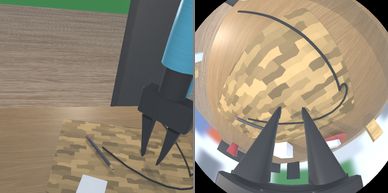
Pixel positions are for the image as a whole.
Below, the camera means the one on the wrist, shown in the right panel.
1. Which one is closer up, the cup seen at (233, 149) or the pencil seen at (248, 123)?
pencil
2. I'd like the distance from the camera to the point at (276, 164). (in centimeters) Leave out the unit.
54.9
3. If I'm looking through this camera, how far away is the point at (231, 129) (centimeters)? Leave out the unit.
21.1
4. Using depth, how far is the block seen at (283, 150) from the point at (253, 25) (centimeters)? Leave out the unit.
31.8
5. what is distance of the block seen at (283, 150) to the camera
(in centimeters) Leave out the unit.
18.8
